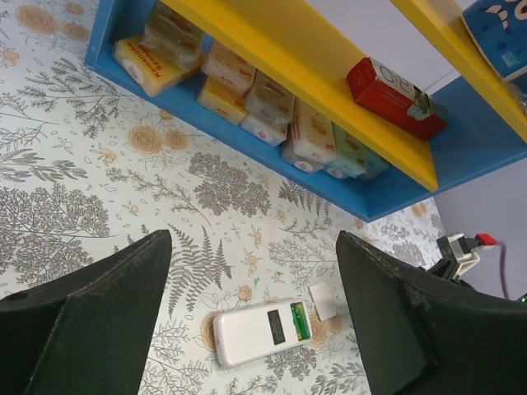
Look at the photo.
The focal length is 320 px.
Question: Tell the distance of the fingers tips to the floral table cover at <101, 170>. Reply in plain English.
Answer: About 260 millimeters from the floral table cover at <101, 170>.

